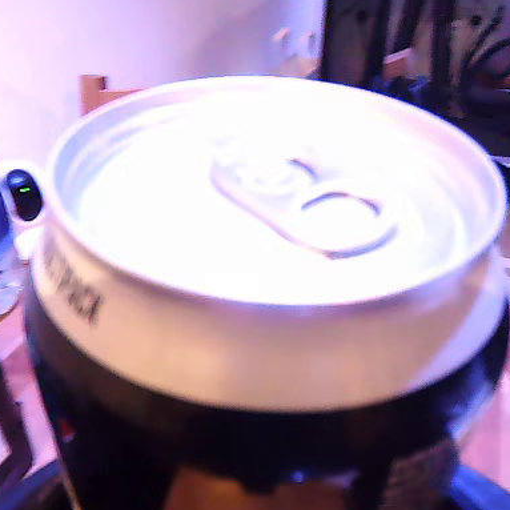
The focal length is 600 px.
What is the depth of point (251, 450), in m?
0.059
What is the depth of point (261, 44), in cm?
158.2
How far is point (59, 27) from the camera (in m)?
0.868
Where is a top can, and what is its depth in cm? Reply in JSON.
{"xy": [261, 189], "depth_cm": 6.7}
